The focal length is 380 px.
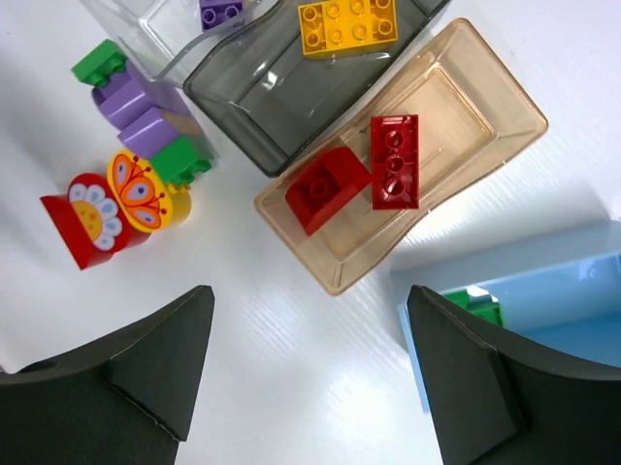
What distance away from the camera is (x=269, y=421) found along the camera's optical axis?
1.097 feet

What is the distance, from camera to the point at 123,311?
33.1 cm

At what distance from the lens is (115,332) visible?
0.096 metres

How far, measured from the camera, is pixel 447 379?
0.348 feet

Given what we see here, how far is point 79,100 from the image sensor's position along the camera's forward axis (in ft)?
0.991

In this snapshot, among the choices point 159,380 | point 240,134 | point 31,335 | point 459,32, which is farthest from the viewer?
point 31,335

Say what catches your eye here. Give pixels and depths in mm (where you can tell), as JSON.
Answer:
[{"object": "green brick", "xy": [475, 303], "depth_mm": 289}, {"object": "yellow-orange brick", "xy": [348, 23], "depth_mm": 251}, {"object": "purple brick", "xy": [221, 13]}, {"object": "curved-top block", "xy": [325, 189], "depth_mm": 264}, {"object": "flat studded brick", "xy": [395, 161], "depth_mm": 263}]

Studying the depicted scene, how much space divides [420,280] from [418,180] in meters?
0.076

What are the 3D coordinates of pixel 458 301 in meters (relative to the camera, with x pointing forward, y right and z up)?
(0.280, 0.104, -0.048)

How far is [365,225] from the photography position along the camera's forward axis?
0.968 feet

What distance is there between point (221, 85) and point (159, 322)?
0.228 meters

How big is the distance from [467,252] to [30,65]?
1.229 feet

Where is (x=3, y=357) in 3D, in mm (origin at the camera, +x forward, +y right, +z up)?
(352, -293, -113)

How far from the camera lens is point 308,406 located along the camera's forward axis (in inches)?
12.90

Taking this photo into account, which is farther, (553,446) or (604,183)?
(604,183)

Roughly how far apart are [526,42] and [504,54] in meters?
0.016

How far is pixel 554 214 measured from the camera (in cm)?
27.9

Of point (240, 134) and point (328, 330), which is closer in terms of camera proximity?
point (240, 134)
